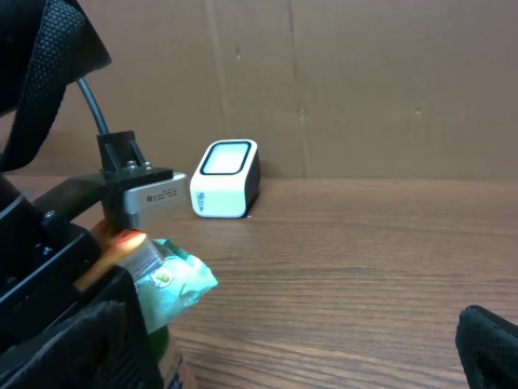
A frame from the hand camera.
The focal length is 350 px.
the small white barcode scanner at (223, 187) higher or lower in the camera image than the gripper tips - higher
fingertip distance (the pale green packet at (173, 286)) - 11 cm
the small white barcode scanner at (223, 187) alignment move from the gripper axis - left by 10 cm, down by 14 cm
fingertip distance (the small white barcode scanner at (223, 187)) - 43 cm
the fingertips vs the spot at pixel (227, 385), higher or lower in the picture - higher
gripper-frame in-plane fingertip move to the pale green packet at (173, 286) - left by 6 cm, down by 5 cm
